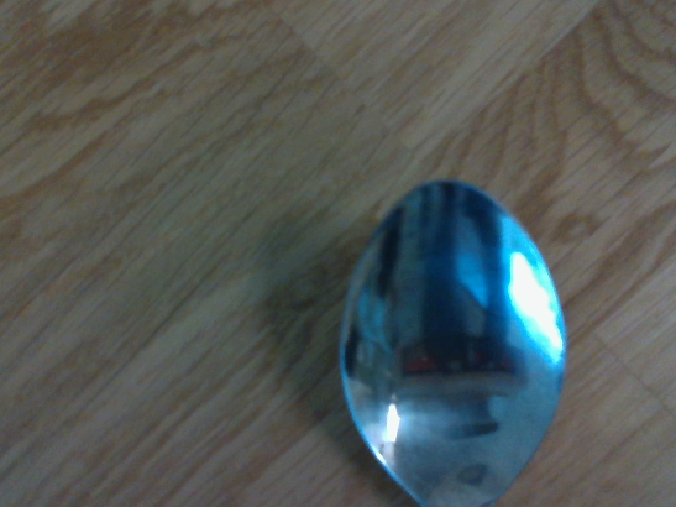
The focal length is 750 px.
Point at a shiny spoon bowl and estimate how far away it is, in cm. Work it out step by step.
Location: (455, 329)
Opposite edges: (344, 320), (551, 419)
Apparent span = √((551 − 344)² + (419 − 320)²) = 229 px
Actual span ≈ 4.1 cm
Distance = focal length × actual span ÷ apparent span = 750 × 4.1 ÷ 229 = 13.4 cm
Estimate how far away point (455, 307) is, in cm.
13.4
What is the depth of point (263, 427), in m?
0.155
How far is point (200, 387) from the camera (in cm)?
15.7
